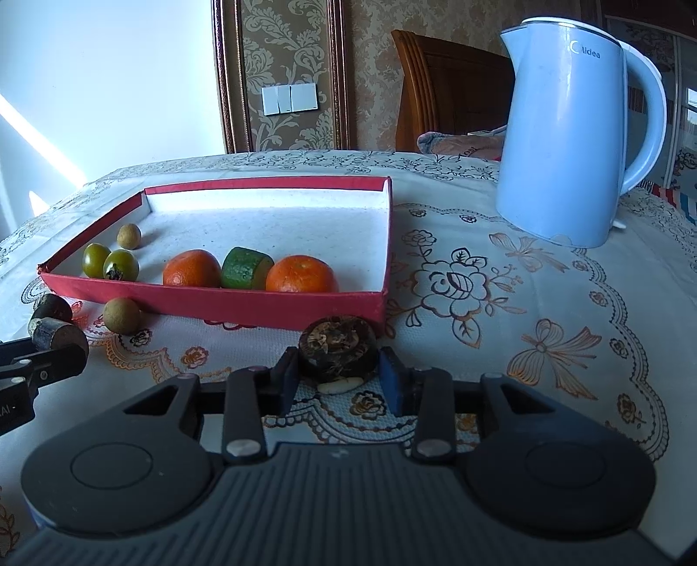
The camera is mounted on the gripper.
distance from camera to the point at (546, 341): 6.7 inches
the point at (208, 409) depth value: 3.3 inches
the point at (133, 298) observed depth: 7.9 inches
